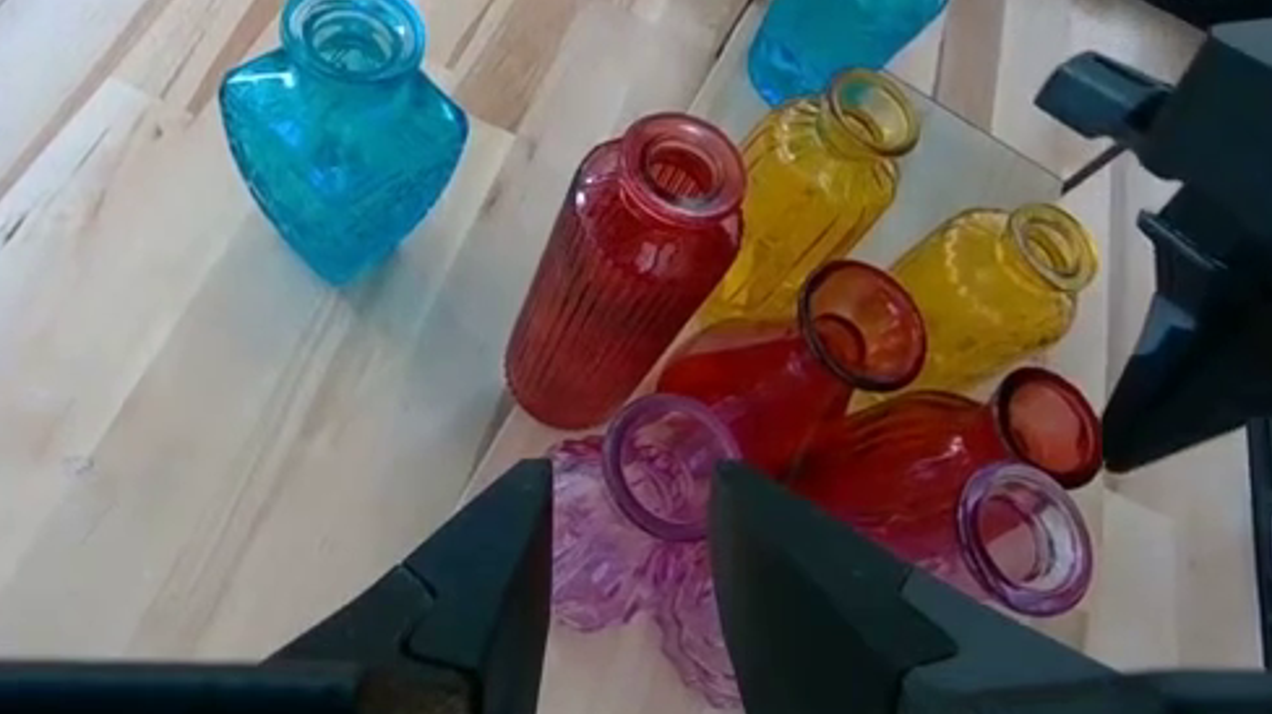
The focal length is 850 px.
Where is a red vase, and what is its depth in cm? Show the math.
Position in the image: (645, 241)
Endpoints: (550, 238), (696, 305)
Size in pixels = √((696 − 550)² + (305 − 238)²) = 161 px
Physical size ≈ 4.9 cm
Distance = focal length × physical size / size in pixels = 850 × 4.9 / 161 = 25.9 cm
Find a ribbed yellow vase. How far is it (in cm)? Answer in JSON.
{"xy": [830, 144], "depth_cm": 28.8}
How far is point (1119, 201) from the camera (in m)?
0.537
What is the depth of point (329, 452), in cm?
34.0
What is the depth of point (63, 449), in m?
0.314
